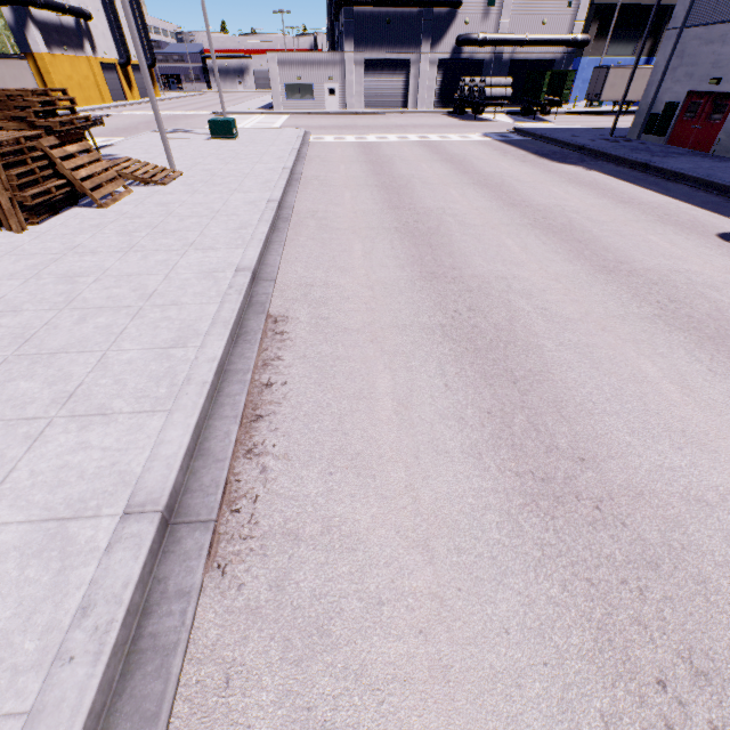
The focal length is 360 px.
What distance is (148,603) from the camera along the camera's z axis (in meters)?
2.78

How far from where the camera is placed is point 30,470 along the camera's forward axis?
3.49 metres

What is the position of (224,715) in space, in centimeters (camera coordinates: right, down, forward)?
(-90, 225, 234)

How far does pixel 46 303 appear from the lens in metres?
6.04

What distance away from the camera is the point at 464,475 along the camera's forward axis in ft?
12.3

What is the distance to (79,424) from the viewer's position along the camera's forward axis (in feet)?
12.9

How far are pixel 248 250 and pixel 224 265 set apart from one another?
787 millimetres

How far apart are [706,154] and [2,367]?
2675 cm

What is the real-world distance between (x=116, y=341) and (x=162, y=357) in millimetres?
896

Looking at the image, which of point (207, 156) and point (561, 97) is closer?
point (207, 156)

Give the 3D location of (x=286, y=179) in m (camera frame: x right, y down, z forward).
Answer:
(-2.85, -6.76, 13.31)

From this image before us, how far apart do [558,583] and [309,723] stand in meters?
2.08

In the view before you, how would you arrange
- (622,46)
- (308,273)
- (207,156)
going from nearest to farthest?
(308,273) → (207,156) → (622,46)

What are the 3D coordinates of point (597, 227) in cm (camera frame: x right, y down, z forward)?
(630, -373, 991)

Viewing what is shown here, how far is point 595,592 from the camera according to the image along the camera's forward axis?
9.52 feet

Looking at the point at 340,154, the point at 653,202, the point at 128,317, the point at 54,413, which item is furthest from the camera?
the point at 340,154

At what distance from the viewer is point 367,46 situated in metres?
37.9

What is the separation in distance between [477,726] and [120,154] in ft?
77.0

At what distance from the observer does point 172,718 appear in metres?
2.33

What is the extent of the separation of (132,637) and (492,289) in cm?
694

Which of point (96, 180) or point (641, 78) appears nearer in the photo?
point (96, 180)

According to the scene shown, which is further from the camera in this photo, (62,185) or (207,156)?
(207,156)

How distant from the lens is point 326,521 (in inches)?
132
